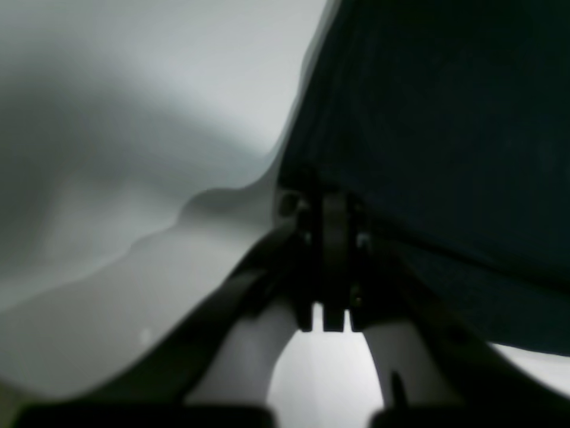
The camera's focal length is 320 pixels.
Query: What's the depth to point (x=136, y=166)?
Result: roughly 6.8 inches
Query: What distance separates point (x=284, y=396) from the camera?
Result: roughly 7.0 inches
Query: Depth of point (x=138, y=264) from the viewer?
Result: roughly 6.7 inches
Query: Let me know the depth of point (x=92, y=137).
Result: roughly 6.7 inches
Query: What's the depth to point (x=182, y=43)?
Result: roughly 7.1 inches
